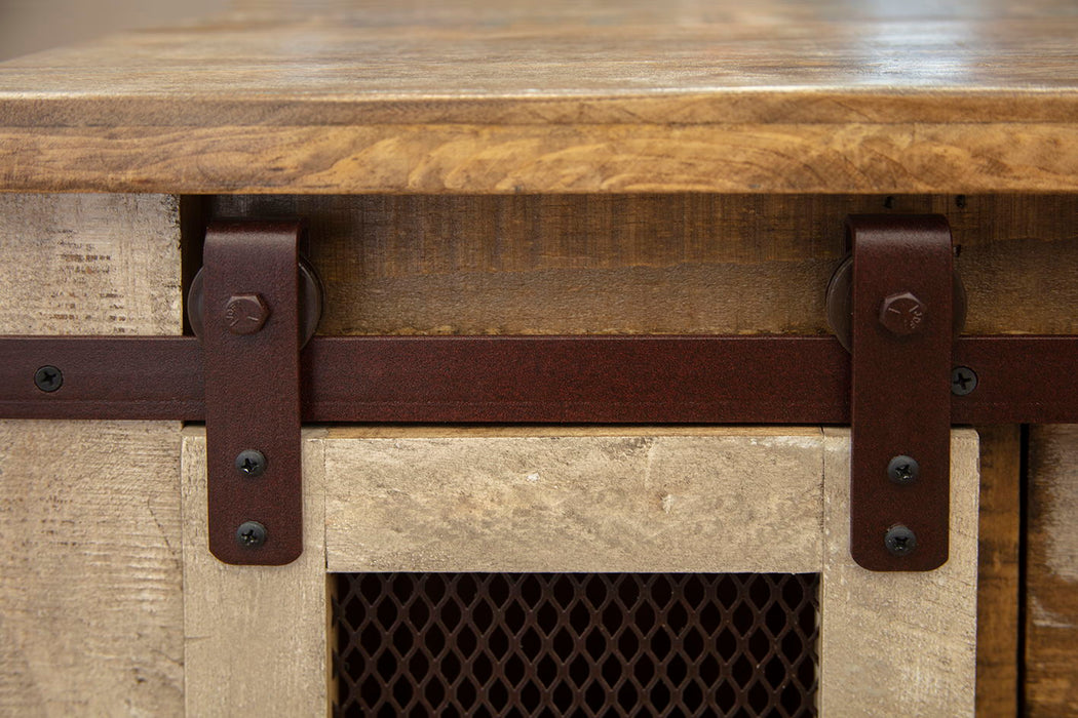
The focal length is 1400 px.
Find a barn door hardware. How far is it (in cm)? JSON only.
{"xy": [899, 387], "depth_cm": 55.9}
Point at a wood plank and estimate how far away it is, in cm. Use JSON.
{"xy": [573, 501], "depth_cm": 57.5}
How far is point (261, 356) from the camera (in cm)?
56.4
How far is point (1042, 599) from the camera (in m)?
0.61
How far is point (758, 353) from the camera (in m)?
0.57
